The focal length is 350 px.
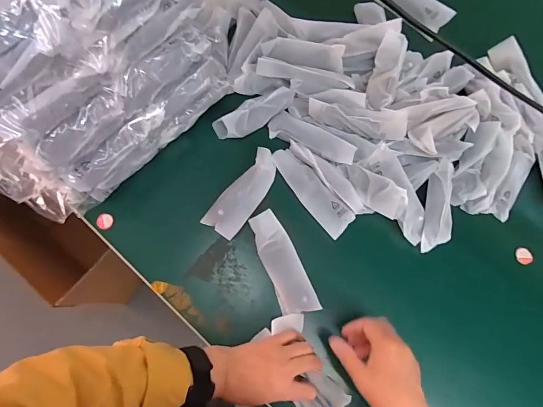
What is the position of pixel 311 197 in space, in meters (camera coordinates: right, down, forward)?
(0.062, -0.009, 0.535)

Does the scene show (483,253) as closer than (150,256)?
Yes

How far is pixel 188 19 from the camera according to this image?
0.423 metres

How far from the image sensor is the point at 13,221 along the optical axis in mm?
1150

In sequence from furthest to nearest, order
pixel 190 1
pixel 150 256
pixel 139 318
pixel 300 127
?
pixel 139 318
pixel 150 256
pixel 300 127
pixel 190 1

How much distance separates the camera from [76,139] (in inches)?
15.98

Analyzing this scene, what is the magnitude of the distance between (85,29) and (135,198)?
0.318 metres

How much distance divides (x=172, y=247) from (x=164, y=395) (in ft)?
1.175

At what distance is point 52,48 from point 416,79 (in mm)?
519

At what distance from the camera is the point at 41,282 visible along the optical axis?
1267mm

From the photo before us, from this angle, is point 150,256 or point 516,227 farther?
point 150,256

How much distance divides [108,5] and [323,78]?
33.2 cm

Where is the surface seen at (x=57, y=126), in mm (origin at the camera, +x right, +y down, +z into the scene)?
(-236, -85, 386)

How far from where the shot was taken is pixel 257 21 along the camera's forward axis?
0.591 meters

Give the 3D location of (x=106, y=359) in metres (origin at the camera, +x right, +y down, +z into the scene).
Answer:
(-0.156, 0.148, 0.331)

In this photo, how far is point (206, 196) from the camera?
0.678m

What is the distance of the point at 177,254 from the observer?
2.280 feet

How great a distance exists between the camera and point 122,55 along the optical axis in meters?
0.384

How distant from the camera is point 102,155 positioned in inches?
18.12

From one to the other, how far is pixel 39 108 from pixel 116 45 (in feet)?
0.335

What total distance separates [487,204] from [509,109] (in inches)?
6.23

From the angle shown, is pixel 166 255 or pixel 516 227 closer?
pixel 516 227

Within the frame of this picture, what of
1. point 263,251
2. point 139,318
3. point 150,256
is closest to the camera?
point 263,251
